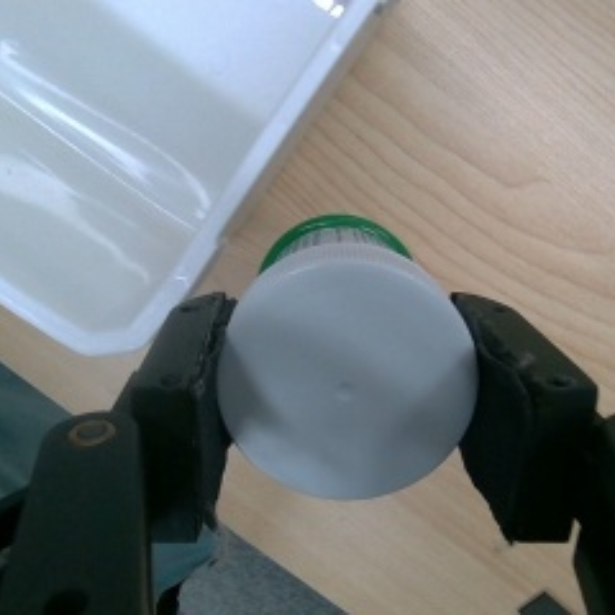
Jaw opening for the small white bottle?

4.0 centimetres

Camera-to-small white bottle range?

8.5 centimetres

